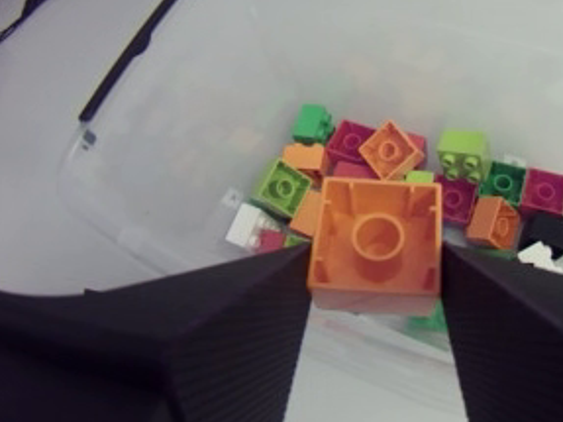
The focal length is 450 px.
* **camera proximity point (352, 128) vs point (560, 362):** point (560, 362)
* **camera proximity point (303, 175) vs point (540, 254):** point (540, 254)
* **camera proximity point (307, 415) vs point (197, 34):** point (197, 34)
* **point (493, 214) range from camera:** 27 centimeters
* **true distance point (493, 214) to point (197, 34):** 22 centimeters
